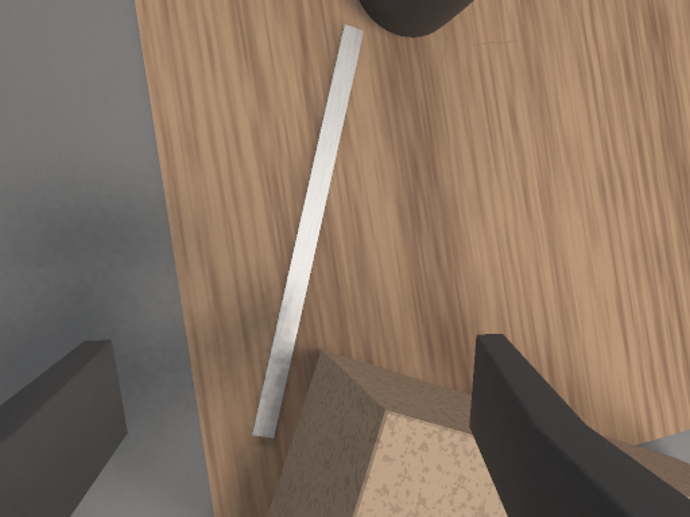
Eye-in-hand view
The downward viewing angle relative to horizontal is 77 degrees.
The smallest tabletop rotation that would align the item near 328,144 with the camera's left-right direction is 78 degrees.
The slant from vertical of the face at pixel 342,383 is 0 degrees.
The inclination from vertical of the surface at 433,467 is 90 degrees.
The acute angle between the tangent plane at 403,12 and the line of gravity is 7 degrees.
